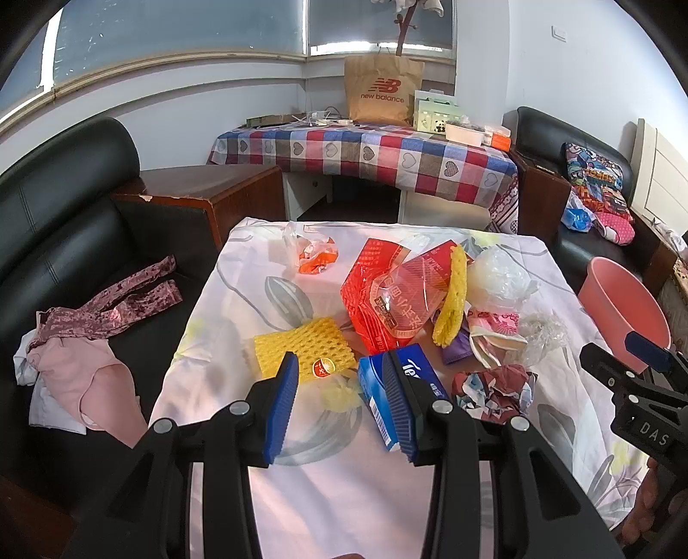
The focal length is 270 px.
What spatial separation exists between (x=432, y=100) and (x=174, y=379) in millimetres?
1317

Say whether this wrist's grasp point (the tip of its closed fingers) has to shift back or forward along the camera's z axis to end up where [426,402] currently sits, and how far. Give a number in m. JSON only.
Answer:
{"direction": "back", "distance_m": 0.048}

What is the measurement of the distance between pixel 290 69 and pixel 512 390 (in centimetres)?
188.3

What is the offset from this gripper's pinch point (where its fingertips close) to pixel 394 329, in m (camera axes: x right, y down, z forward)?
(0.046, -0.003, 0.093)

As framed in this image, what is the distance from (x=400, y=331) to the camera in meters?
0.223

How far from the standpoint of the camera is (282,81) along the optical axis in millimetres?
1284

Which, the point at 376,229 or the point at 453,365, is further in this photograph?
the point at 376,229

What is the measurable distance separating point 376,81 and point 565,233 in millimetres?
1065

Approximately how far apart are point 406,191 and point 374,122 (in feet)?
1.524

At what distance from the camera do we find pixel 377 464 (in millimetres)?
162

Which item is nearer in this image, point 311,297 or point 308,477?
point 308,477

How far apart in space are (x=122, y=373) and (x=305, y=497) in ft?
1.218

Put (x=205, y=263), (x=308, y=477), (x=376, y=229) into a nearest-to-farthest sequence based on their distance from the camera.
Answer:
(x=308, y=477) → (x=376, y=229) → (x=205, y=263)

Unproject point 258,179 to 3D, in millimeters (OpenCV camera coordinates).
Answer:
(-148, -200, 421)

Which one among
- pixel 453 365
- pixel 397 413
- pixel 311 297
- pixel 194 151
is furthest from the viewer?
pixel 194 151

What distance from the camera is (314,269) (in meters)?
0.315

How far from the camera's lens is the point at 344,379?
0.217m

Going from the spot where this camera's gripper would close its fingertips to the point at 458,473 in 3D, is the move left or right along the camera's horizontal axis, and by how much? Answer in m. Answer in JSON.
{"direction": "right", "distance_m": 0.029}

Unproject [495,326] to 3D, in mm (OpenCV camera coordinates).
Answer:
(137, 31, 207)

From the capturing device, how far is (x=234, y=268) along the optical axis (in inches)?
12.58

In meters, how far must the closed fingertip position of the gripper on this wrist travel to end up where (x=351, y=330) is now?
0.126

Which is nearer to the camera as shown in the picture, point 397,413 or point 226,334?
point 397,413

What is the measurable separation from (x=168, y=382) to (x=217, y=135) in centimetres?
131.8

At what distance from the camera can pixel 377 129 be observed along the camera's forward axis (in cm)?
95.4

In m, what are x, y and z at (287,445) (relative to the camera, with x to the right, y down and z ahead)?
(-0.041, 0.115, 0.173)

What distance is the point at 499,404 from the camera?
15.2 centimetres

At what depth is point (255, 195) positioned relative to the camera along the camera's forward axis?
1.396 feet
